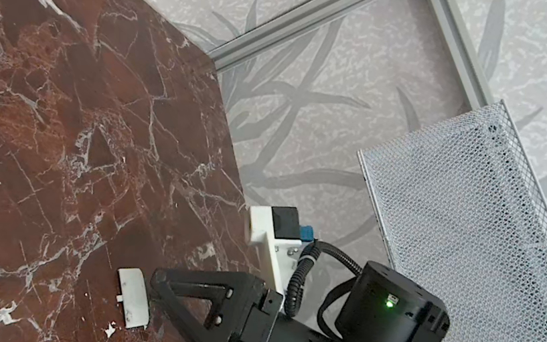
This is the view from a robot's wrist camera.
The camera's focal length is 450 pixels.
1. Looking at this photo, what's the depth of pixel x=35, y=322?
Around 11.0 inches.
2. Pixel x=35, y=322 and pixel x=482, y=140: distance?
It's about 22.6 inches.
3. How far is pixel x=31, y=292 to pixel x=62, y=229?
Around 2.4 inches.
